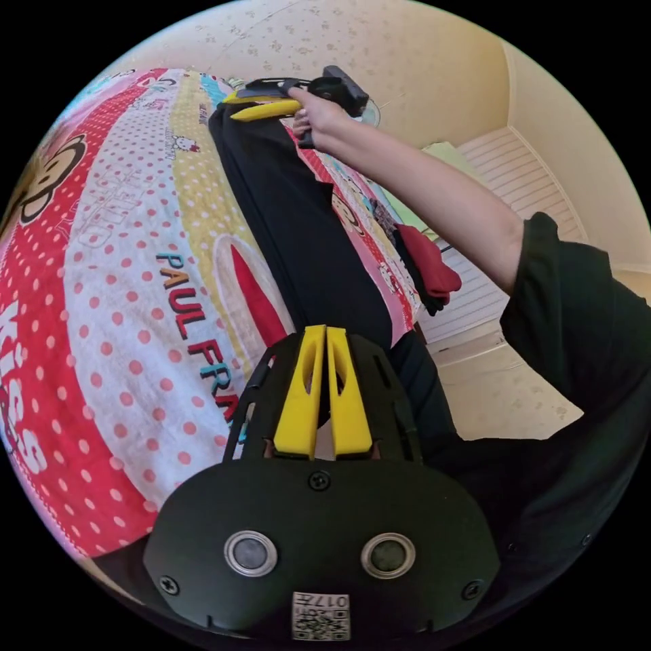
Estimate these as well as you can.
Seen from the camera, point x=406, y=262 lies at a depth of 0.74 metres.
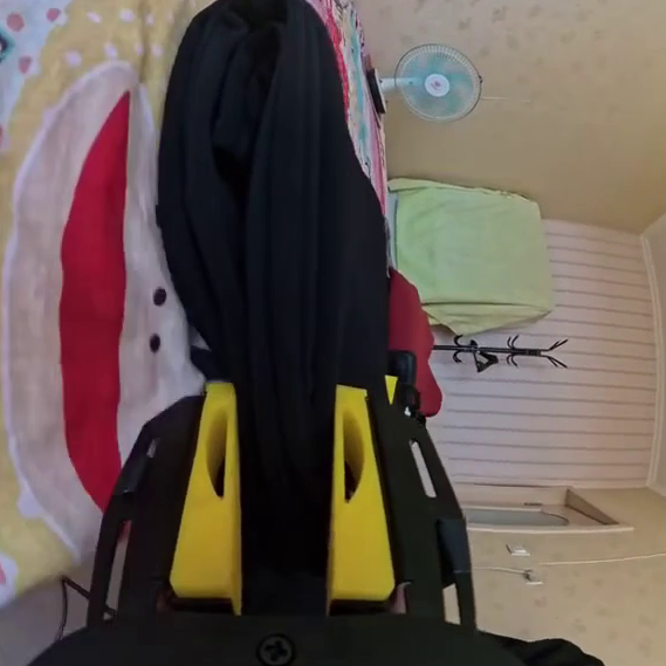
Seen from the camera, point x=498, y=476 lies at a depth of 2.10 metres.
